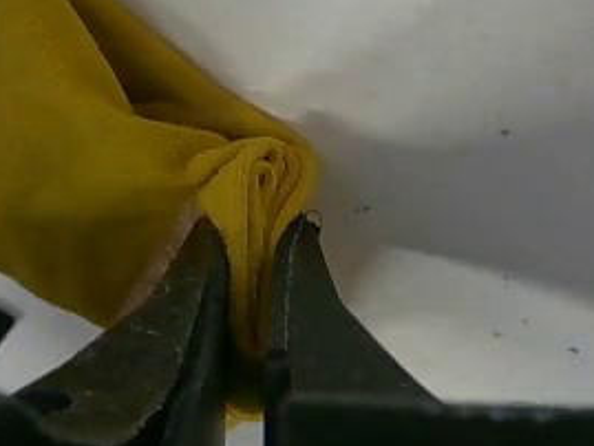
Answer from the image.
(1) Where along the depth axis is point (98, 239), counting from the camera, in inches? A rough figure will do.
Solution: Estimated at 7 in.
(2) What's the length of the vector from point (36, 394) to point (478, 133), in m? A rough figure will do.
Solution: Close to 0.07 m.
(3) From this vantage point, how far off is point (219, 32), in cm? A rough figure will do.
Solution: Maybe 14 cm.
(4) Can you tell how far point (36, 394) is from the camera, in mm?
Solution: It's 78 mm away.
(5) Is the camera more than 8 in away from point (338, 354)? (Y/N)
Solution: N
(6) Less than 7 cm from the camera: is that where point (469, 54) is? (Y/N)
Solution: N
